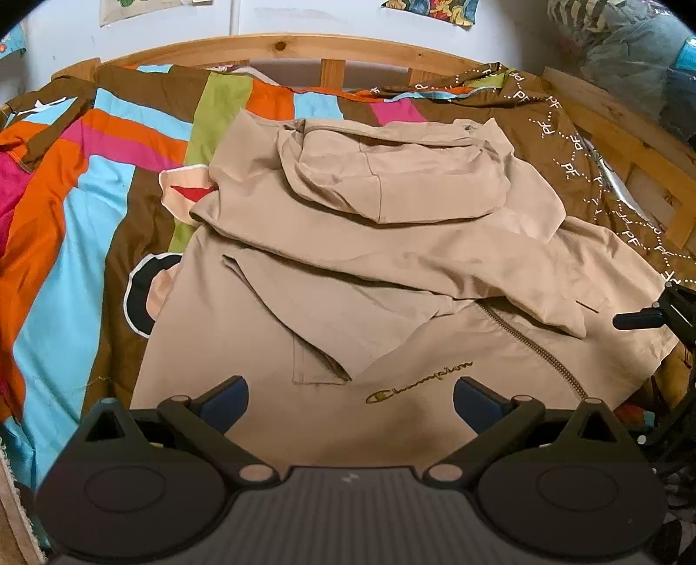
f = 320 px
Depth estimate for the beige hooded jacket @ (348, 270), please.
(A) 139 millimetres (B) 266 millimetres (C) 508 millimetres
(B) 266 millimetres
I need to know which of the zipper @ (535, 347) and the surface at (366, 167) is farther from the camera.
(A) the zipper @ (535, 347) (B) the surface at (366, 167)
(B) the surface at (366, 167)
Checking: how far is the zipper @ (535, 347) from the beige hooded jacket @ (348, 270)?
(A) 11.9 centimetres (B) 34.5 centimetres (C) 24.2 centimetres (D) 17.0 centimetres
(D) 17.0 centimetres
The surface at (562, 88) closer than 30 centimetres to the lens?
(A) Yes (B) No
(B) No
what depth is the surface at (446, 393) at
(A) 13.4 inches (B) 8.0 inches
(B) 8.0 inches
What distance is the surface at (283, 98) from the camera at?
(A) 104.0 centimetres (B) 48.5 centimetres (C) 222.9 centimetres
(B) 48.5 centimetres
